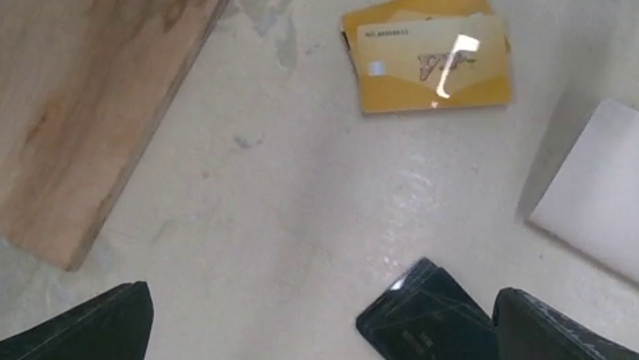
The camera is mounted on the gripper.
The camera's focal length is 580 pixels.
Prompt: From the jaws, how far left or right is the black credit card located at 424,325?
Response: right 4.7 centimeters

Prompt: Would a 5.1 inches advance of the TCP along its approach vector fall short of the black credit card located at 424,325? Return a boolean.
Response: false

